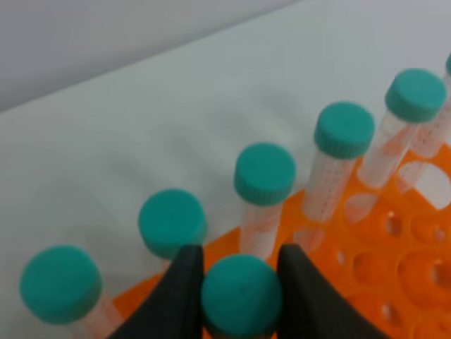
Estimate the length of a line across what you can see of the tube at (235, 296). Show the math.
Actual size: about 2.0 cm
Opposite edges: (201, 296), (282, 296)
Apparent size = 282 - 201 = 81 px
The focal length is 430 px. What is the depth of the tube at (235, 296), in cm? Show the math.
Distance = focal length * actual size / apparent size = 430 * 2.0 / 81 = 10.6 cm
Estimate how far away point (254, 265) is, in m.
0.11
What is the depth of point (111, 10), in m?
0.31
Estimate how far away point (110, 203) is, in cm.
27.0
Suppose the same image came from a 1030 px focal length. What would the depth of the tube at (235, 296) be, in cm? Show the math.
Distance = focal length * actual size / apparent size = 1030 * 2.0 / 81 = 25.4 cm
